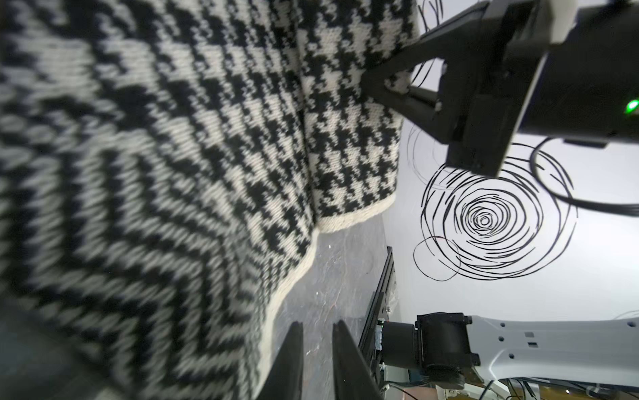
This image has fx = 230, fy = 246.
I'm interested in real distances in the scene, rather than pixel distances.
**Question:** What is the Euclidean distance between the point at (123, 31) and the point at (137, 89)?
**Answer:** About 0.018m apart.

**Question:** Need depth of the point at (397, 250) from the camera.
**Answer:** It's 0.670m away.

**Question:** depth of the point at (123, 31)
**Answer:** 0.079m from the camera.

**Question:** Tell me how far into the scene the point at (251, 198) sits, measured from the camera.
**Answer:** 0.140m.

